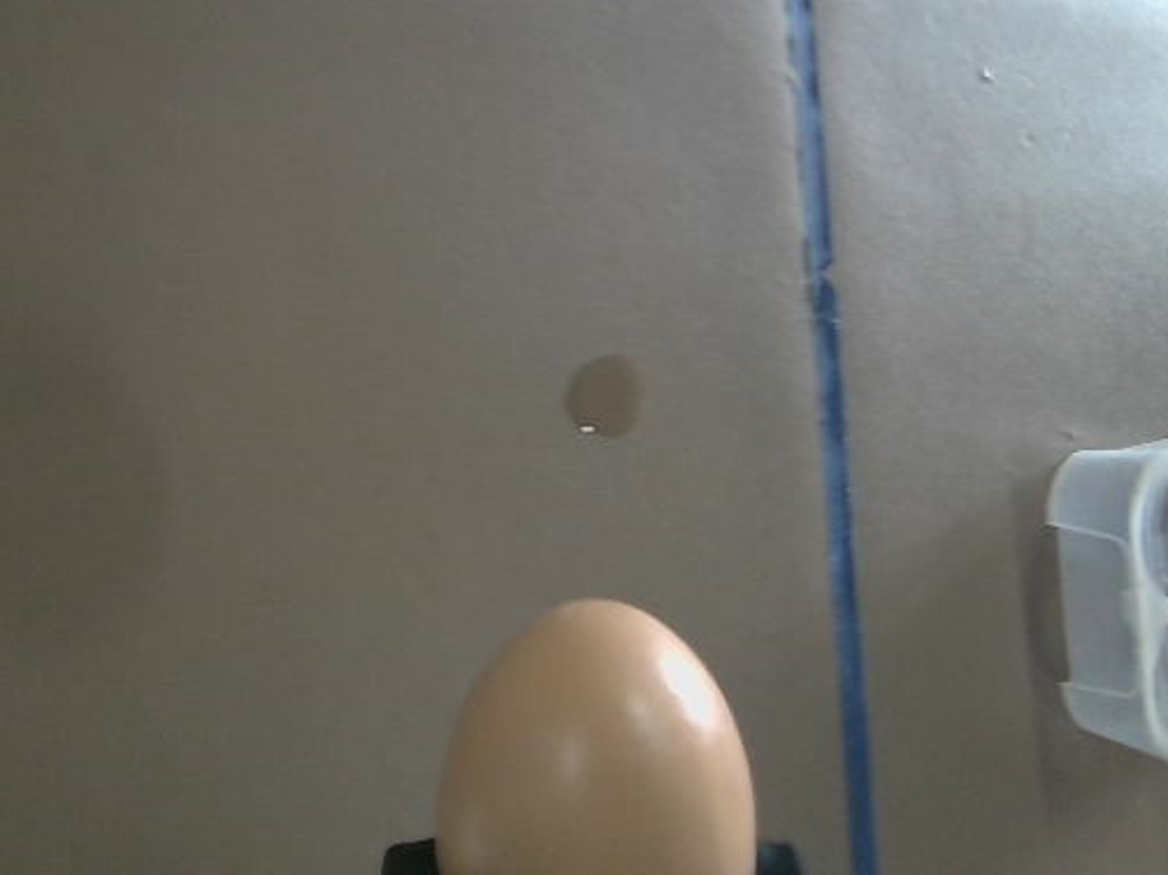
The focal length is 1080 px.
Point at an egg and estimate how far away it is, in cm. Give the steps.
Location: (595, 760)
Opposite edges: (451, 736), (739, 736)
Size in the image = 739 - 451 = 288 px
Actual size ~ 4.1 cm
Depth = focal length * actual size / size in the image = 1080 * 4.1 / 288 = 15.4 cm
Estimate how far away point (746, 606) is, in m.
0.302
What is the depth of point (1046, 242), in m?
0.371
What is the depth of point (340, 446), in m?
0.251
